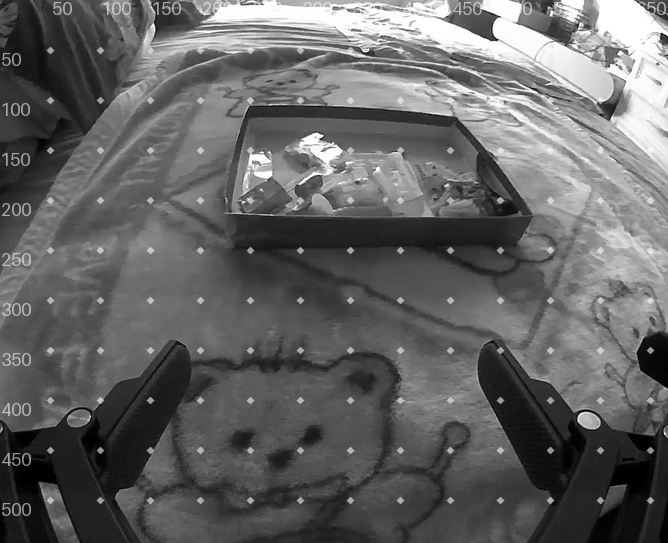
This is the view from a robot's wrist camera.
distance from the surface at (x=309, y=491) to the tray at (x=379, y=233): 213 mm
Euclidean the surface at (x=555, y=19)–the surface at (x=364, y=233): 2561 mm
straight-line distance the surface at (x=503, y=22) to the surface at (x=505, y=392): 2661 mm
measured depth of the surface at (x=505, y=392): 91 mm
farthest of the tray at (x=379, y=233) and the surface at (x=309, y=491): The tray at (x=379, y=233)
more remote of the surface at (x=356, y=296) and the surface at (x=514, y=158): The surface at (x=514, y=158)
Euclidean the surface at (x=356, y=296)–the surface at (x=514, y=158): 382 mm
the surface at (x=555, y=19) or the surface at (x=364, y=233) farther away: The surface at (x=555, y=19)
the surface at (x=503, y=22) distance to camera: 1778 mm
